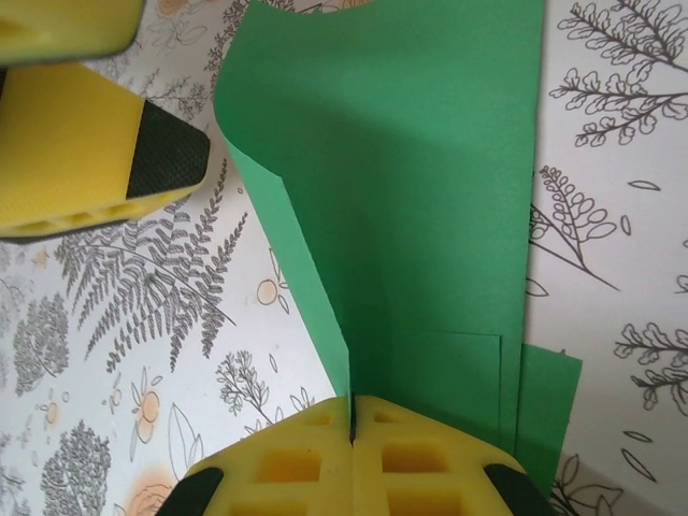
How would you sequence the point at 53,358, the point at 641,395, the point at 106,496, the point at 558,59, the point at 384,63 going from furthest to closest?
the point at 53,358
the point at 106,496
the point at 384,63
the point at 558,59
the point at 641,395

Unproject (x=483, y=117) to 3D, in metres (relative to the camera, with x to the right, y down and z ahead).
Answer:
(0.032, -0.033, 0.097)

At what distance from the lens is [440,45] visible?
0.355 feet

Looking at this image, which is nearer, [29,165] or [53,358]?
[29,165]

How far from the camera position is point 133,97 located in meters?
0.117

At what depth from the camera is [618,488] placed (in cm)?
7.0

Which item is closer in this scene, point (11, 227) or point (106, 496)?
point (11, 227)

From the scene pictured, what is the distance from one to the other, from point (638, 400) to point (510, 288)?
2.9 centimetres

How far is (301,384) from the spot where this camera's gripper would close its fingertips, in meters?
0.024

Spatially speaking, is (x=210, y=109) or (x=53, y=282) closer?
(x=210, y=109)

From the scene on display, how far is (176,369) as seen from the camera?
0.480ft

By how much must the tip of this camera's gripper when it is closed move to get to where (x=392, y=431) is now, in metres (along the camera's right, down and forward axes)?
(0.007, -0.005, -0.020)

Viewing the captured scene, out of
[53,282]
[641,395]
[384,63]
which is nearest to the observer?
[641,395]

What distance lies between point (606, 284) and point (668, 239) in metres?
0.012

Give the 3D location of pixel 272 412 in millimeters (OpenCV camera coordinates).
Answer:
(-21, 43, 117)

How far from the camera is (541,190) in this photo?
0.288ft

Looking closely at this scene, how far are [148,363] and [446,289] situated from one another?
12.0 cm

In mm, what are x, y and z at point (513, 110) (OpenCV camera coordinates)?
(37, -33, 94)

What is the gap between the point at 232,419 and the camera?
125mm

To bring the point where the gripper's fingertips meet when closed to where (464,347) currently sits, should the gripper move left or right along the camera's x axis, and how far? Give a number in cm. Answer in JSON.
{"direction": "right", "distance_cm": 2.4}

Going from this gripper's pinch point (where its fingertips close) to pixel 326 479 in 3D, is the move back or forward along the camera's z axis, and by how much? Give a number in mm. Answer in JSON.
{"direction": "back", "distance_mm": 34}

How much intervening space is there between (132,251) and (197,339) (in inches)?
2.61

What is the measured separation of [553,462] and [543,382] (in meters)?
0.014

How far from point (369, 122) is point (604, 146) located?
0.058m

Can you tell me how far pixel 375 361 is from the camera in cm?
9.9

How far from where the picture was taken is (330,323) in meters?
0.106

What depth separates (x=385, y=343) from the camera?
0.099 m
